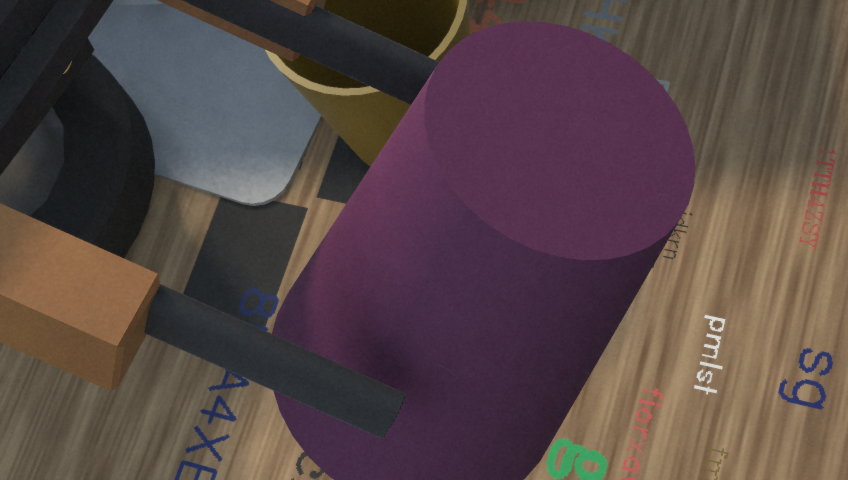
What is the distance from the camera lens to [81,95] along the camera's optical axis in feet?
1.898

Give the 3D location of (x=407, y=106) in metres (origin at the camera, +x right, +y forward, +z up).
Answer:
(-0.006, 0.503, 0.051)

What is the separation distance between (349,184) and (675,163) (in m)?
0.359

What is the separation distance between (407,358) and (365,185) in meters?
0.034

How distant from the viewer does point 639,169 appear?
0.224m

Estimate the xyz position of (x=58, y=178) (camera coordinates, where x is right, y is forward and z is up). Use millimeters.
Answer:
(-158, 563, 27)

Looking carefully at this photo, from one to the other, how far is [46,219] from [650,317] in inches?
10.13

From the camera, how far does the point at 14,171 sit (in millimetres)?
534

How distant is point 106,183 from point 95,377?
33.2cm

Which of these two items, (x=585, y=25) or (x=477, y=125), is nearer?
(x=477, y=125)

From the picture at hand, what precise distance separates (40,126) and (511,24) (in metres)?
0.361

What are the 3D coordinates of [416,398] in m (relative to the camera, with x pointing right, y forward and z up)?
(-0.001, 0.251, -0.030)

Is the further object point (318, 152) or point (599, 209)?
point (318, 152)

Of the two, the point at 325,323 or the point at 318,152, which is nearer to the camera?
the point at 325,323

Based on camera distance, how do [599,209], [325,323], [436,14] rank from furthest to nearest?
[436,14]
[325,323]
[599,209]

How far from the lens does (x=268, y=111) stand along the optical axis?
0.598m

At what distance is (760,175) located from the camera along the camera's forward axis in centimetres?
54.3

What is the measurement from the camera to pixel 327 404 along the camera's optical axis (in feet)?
0.789

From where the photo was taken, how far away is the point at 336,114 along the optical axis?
1.676ft

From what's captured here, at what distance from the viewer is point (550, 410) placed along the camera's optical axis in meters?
0.261

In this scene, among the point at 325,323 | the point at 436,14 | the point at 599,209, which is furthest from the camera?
the point at 436,14

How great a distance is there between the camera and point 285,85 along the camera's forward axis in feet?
1.975

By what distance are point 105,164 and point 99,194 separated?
1.4 centimetres
